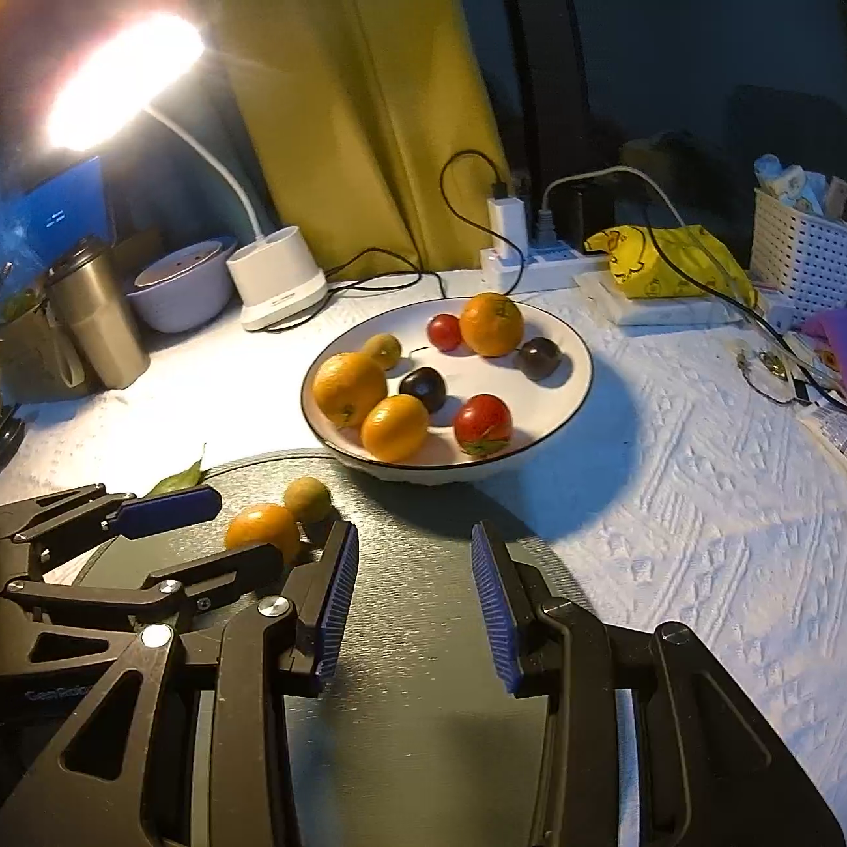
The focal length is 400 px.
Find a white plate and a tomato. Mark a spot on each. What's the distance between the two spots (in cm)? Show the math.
White plate: at (541, 407), depth: about 22.9 cm
Tomato: at (483, 427), depth: about 19.3 cm
Difference across the image: about 4.3 cm
Depth difference = 22.9 - 19.3 = 3.6 cm
Total distance = sqrt(difference across the image^2 + depth difference^2) = sqrt(4.3^2 + 3.6^2) = 5.6 cm
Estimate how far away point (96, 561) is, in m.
0.20
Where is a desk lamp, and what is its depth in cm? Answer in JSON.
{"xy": [276, 275], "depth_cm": 40.3}
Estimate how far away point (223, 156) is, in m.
0.33
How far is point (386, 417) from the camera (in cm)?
20.1
